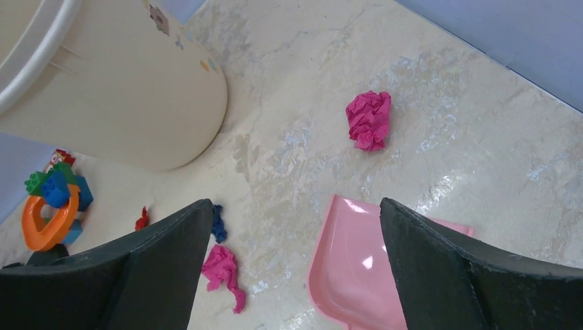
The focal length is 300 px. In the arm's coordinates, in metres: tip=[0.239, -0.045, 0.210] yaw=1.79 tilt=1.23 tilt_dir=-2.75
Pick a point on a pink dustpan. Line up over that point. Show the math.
Pink dustpan: pixel (350, 281)
Where the gripper would land: (376, 256)
Offset right in the image ≈ -0.030 m
Offset up in the image ≈ -0.024 m
Image right, in the arm's axes = (cos(yaw), sin(yaw)) = (cos(1.79), sin(1.79)) = (-0.217, 0.976)
Image up, in the arm's axes = (-sin(yaw), cos(yaw)) = (-0.976, -0.217)
Move = offset right · image right + offset up · image up = -0.030 · (-0.217, 0.976) + (-0.024) · (-0.976, -0.217) = (0.030, -0.024) m
New position = tip + move = (0.239, -0.045) + (0.030, -0.024) = (0.269, -0.069) m
Distance to move = √(0.030² + (-0.024)²) = 0.038 m
Lined up before the move (within 0.02 m)? 0.038 ≥ 0.02, so no
